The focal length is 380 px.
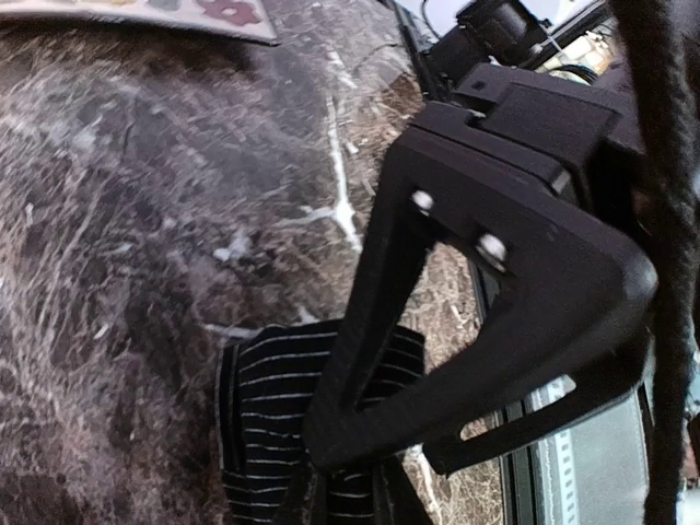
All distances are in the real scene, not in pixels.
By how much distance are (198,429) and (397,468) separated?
6.9cm

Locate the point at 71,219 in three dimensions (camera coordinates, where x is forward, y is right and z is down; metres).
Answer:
(0.110, -0.096, -0.016)

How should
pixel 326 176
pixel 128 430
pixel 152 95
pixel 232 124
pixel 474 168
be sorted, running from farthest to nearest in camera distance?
pixel 326 176, pixel 232 124, pixel 152 95, pixel 128 430, pixel 474 168

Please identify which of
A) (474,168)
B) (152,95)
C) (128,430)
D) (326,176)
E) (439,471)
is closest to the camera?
(474,168)

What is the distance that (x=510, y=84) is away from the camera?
0.073 meters

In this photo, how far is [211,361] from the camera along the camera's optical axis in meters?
0.124

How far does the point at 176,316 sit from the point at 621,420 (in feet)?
1.832

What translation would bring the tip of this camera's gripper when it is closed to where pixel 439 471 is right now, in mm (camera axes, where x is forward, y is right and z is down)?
(30, 34, 24)

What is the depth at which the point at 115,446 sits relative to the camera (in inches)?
3.60

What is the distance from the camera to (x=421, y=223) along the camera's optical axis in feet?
0.272

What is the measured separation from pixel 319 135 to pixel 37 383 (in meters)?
0.191

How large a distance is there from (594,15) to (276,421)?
57.8 cm

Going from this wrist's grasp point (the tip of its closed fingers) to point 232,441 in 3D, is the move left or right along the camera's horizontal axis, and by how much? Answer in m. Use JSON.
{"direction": "left", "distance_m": 0.038}

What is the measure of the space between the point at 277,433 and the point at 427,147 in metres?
0.086

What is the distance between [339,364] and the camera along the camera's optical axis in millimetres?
87

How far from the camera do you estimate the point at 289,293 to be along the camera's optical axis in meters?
0.157

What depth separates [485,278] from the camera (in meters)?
0.268

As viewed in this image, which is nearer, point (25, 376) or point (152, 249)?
point (25, 376)

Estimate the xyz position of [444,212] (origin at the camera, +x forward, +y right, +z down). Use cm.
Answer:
(7.0, 2.0, -1.0)

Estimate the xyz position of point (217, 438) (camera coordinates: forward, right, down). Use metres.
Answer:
(0.113, -0.042, 0.059)

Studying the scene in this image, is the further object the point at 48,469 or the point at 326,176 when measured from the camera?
the point at 326,176

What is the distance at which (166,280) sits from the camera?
125mm

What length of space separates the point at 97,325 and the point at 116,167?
0.064 meters

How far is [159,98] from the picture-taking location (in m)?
0.154

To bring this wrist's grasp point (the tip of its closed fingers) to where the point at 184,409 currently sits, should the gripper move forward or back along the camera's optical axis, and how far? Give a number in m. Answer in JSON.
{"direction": "forward", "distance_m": 0.018}

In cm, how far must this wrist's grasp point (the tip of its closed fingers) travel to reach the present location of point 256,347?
4.6

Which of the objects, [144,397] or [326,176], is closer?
[144,397]
